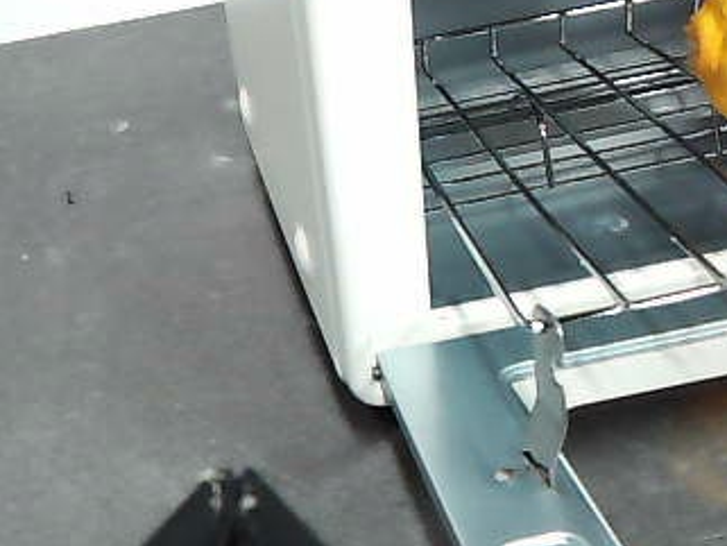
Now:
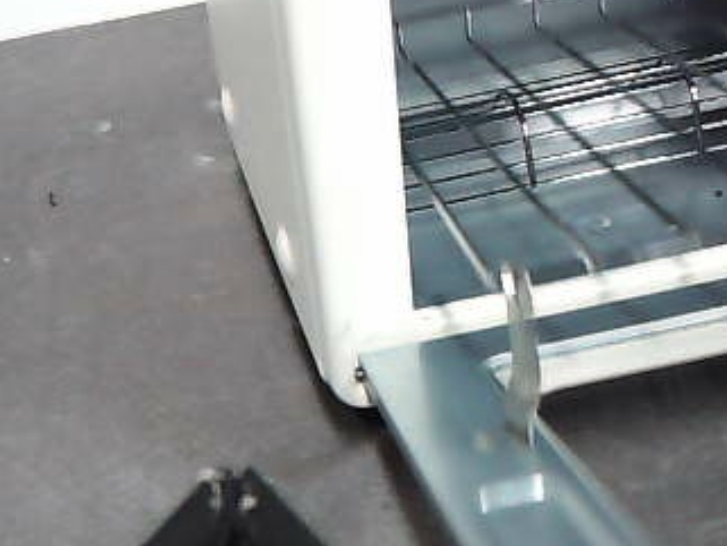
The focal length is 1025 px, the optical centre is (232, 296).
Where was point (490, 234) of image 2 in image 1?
[506, 235]
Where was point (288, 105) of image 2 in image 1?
[309, 105]
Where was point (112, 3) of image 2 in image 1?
[129, 4]
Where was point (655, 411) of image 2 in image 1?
[672, 412]
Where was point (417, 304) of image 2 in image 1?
[434, 304]
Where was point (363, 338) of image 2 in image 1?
[381, 338]
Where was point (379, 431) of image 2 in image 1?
[395, 431]
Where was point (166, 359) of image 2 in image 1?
[183, 357]
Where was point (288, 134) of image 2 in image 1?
[308, 134]
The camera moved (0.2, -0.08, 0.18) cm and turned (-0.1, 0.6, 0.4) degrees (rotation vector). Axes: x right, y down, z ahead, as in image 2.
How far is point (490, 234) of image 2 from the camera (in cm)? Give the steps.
Same point in image 1: (506, 235)
Lens distortion: small
With the camera's turn undone = (506, 235) rotated by (0.1, -0.6, -0.4) degrees = (494, 232)
Shift in x = 494 - 490 = 4 px, too small to triangulate
Estimated depth ≈ 38.0 cm
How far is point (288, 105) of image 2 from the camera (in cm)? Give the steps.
Same point in image 1: (309, 105)
Lens distortion: small
With the camera's turn undone = (309, 105) rotated by (0.1, -0.6, -0.4) degrees = (297, 103)
Shift in x = 297 - 288 = 9 px, too small to triangulate
Estimated depth ≈ 25.3 cm
